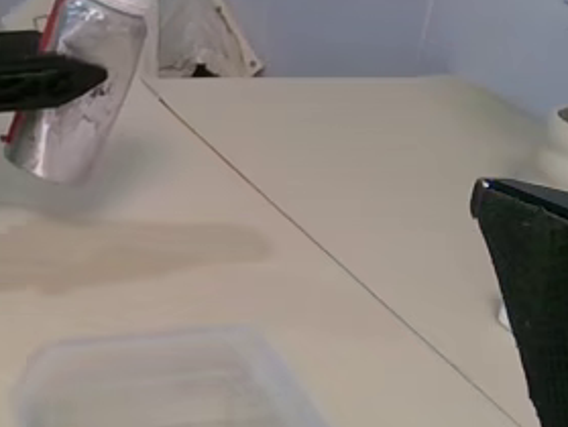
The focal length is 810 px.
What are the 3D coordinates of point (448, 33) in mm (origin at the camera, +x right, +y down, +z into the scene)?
(192, -214, 979)

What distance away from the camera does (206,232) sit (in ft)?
1.718

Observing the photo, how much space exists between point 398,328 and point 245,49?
0.916m

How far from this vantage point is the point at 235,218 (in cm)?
55.1

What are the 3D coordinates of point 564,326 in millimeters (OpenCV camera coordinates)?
(29, 11, 90)

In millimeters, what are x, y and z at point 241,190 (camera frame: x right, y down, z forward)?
(-32, -18, 596)

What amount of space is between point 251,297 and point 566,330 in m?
0.376

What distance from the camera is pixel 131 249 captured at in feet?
1.588

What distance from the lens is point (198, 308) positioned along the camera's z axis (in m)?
0.440

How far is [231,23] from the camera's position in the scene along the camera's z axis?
1.331m

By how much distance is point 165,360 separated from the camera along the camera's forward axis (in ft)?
1.220

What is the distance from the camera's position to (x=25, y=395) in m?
0.338

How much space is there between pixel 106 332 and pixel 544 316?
0.332 meters

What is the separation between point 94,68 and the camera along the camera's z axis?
410 mm

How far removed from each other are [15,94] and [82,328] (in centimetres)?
12.4

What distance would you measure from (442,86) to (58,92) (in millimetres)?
616

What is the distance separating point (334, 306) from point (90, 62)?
194 millimetres

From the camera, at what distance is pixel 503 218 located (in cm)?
10.4
